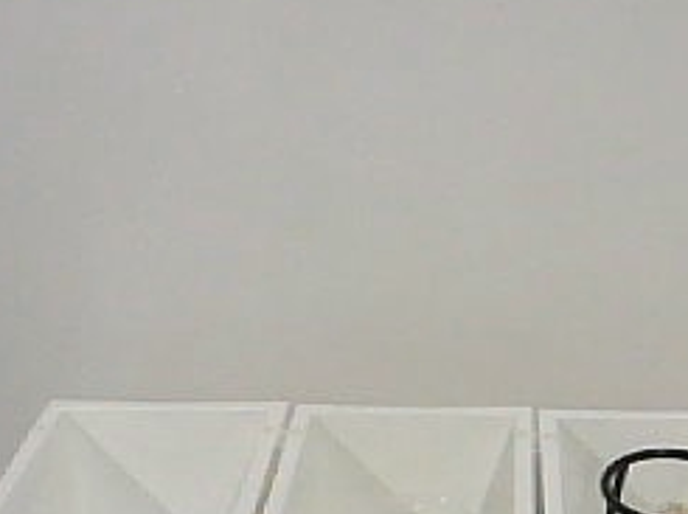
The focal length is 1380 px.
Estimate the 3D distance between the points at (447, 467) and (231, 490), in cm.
14.3
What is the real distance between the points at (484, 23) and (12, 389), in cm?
41.7
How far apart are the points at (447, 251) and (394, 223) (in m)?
0.04
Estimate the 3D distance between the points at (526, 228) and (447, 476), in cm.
17.0
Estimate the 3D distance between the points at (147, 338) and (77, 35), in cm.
20.4
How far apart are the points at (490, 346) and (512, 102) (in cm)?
17.0
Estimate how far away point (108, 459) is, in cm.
90.1
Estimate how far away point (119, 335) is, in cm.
93.8
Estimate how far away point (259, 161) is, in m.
0.89
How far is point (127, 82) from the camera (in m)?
0.87
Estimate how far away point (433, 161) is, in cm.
88.9
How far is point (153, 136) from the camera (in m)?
0.88
